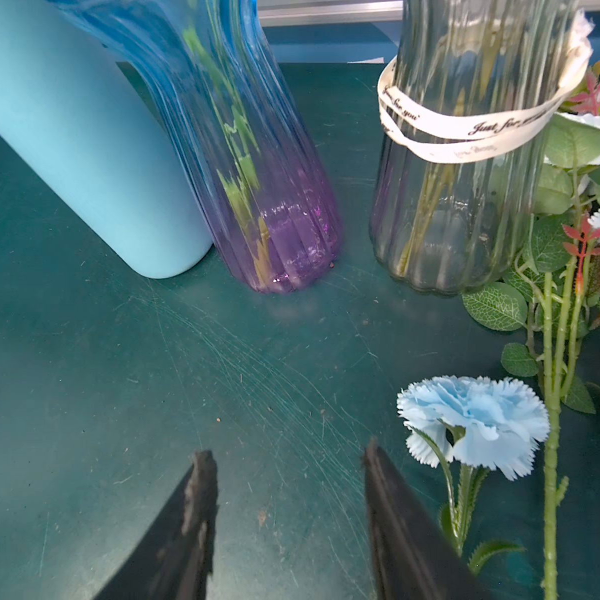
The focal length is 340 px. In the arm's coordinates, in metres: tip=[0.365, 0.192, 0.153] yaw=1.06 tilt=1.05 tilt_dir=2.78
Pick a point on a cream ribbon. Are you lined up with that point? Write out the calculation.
Cream ribbon: at (478, 128)
Spot straight below the gripper: (339, 498)
Gap right in the image ~ 0.087 m
Gap up in the image ~ 0.127 m
Image right, in the arm's axes = (cos(yaw), sin(yaw)) = (cos(1.06), sin(1.06)) = (0.489, 0.872)
Image up, in the arm's axes = (-sin(yaw), cos(yaw)) = (-0.872, 0.489)
Move = gap right * image right + gap up * image up = 0.087 * (0.489, 0.872) + 0.127 * (-0.872, 0.489) = (-0.068, 0.138) m
Goal = tip + move = (0.365, 0.192) + (-0.068, 0.138) = (0.297, 0.330) m
Length of the move = sqrt((-0.068)**2 + 0.138**2) = 0.154 m
Lined up (within 0.02 m)? 0.154 >= 0.02, so no
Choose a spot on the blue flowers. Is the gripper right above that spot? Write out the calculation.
Blue flowers: at (473, 420)
Spot straight below the gripper: (339, 498)
Gap right in the image ~ 0.075 m
Gap up in the image ~ 0.030 m
Image right, in the arm's axes = (cos(yaw), sin(yaw)) = (cos(1.06), sin(1.06)) = (0.489, 0.872)
Image up, in the arm's axes = (-sin(yaw), cos(yaw)) = (-0.872, 0.489)
Move = gap right * image right + gap up * image up = 0.075 * (0.489, 0.872) + 0.030 * (-0.872, 0.489) = (0.011, 0.080) m
Goal = tip + move = (0.365, 0.192) + (0.011, 0.080) = (0.376, 0.272) m
Length of the move = sqrt(0.011**2 + 0.080**2) = 0.081 m
Lined up (within 0.02 m)? 0.081 >= 0.02, so no
